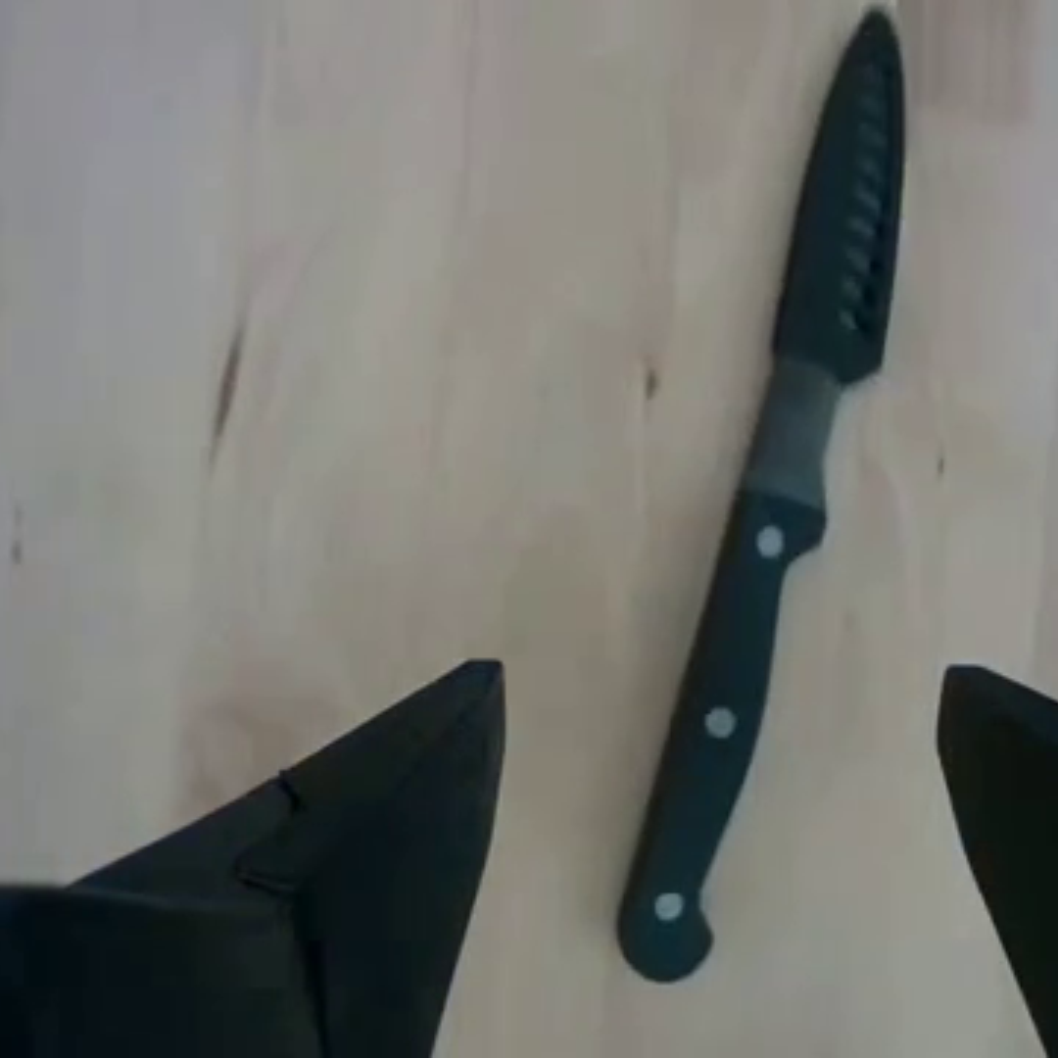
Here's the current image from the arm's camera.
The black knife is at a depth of 20.6 centimeters.
